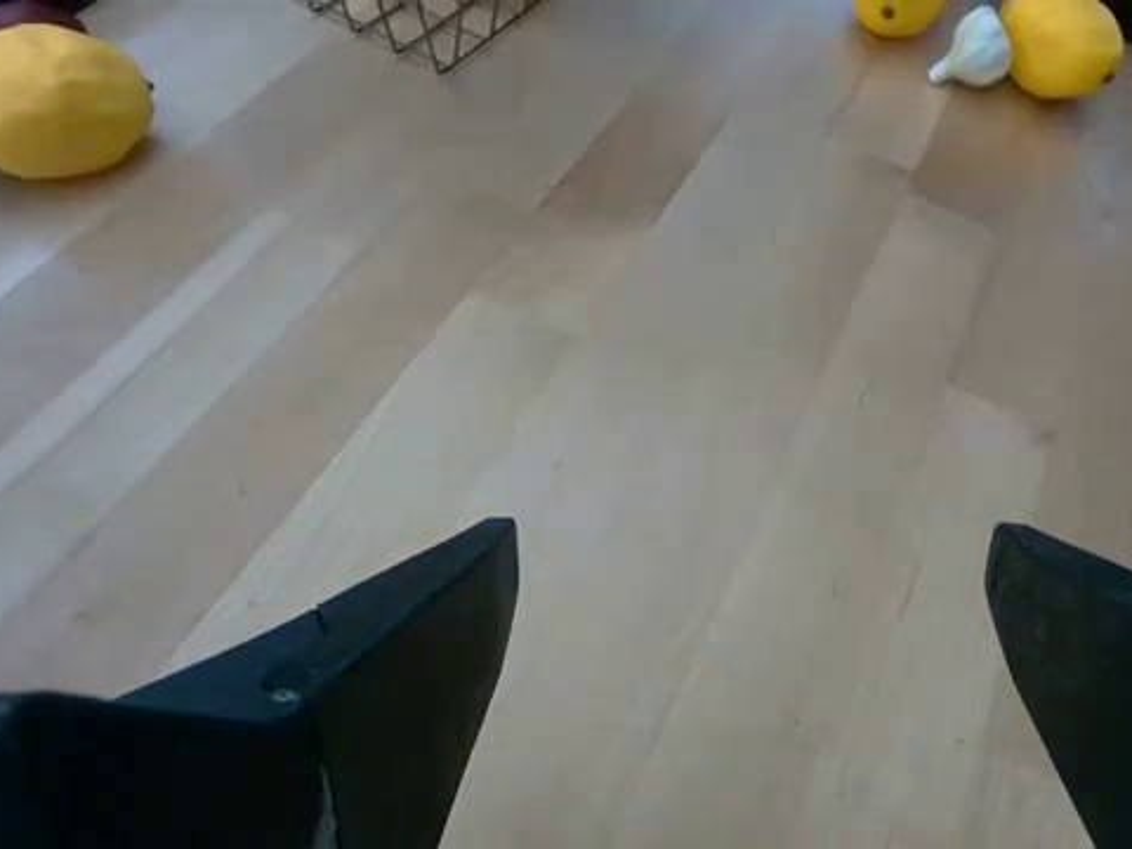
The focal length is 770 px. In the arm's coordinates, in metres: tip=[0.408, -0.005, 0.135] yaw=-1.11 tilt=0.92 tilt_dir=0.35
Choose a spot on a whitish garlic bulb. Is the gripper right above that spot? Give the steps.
Whitish garlic bulb: pixel (975, 62)
Where the gripper would land: (635, 744)
Error right in the image ≈ 0.163 m
Error up in the image ≈ 0.329 m
Image right, in the arm's axes = (cos(yaw), sin(yaw)) = (cos(-1.11), sin(-1.11)) = (0.445, -0.896)
Image up, in the arm's axes = (-sin(yaw), cos(yaw)) = (0.896, 0.445)
Move = error right × image right + error up × image up = 0.163 × (0.445, -0.896) + 0.329 × (0.896, 0.445) = (0.367, 0.000) m
Target = tip + move = (0.408, -0.005) + (0.367, 0.000) = (0.775, -0.005) m
Distance to move = √(0.367² + 0.000²) = 0.367 m
Lined up (within 0.02 m)? 0.367 ≥ 0.02, so no
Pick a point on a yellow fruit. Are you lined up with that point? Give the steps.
Yellow fruit: pixel (1069, 43)
Where the gripper would land: (635, 744)
Error right in the image ≈ 0.202 m
Error up in the image ≈ 0.323 m
Image right, in the arm's axes = (cos(yaw), sin(yaw)) = (cos(-1.11), sin(-1.11)) = (0.445, -0.896)
Image up, in the arm's axes = (-sin(yaw), cos(yaw)) = (0.896, 0.445)
Move = error right × image right + error up × image up = 0.202 × (0.445, -0.896) + 0.323 × (0.896, 0.445) = (0.379, -0.037) m
Target = tip + move = (0.408, -0.005) + (0.379, -0.037) = (0.787, -0.042) m
Distance to move = √(0.379² + (-0.037)²) = 0.381 m
Lined up (within 0.02 m)? 0.381 ≥ 0.02, so no
